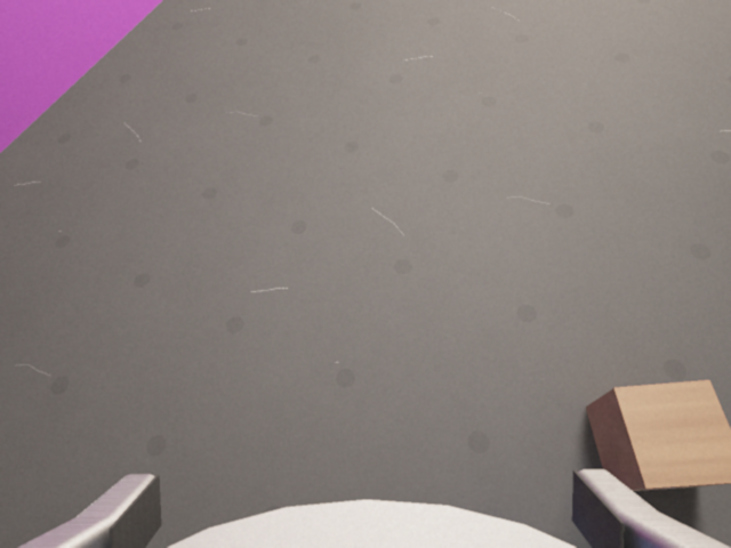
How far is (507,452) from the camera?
153mm

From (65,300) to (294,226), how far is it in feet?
0.355

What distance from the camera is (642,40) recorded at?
0.786 ft

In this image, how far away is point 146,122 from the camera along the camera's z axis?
25.4 cm

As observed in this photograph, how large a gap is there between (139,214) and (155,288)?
0.046 metres

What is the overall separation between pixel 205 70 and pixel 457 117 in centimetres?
15.5

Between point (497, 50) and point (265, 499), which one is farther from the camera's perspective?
point (497, 50)

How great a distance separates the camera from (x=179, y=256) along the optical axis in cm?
20.8

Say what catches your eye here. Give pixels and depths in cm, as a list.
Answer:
- block [663,435]: 12.6 cm

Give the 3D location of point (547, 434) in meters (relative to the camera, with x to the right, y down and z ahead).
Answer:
(0.063, 0.055, 0.154)

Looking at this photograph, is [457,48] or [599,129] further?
[457,48]

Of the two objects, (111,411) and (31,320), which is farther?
(31,320)

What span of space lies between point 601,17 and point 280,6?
0.638 feet

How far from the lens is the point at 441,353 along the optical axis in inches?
6.78

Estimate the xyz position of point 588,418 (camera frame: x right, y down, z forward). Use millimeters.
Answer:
(77, 50, 155)

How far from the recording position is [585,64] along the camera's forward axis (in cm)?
23.6

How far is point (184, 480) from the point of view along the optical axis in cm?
16.1

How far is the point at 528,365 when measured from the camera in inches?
6.54
